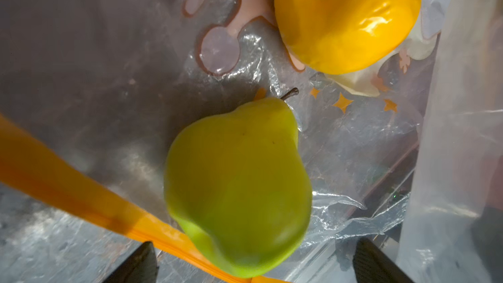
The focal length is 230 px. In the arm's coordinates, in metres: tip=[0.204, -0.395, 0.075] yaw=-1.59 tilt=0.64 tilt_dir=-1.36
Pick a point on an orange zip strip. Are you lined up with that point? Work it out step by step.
Orange zip strip: at (0, 159)
Where the gripper would land, going straight down: (256, 251)
Gap right in the picture ≈ -0.078 m
Gap up in the picture ≈ 0.038 m
Picture right, in the arm's axes = (cos(yaw), sin(yaw)) = (cos(-1.59), sin(-1.59)) = (-0.019, -1.000)
Picture up, in the arm's axes = (-sin(yaw), cos(yaw)) = (1.000, -0.019)
Move = gap right · picture right + gap up · picture up = -0.078 · (-0.019, -1.000) + 0.038 · (1.000, -0.019) = (0.039, 0.077) m
New position = tip + move = (0.204, -0.395) + (0.039, 0.077) = (0.243, -0.318) m
Length of the move = √(0.039² + 0.077²) = 0.086 m
Lined up (within 0.02 m)? 0.086 ≥ 0.02, so no
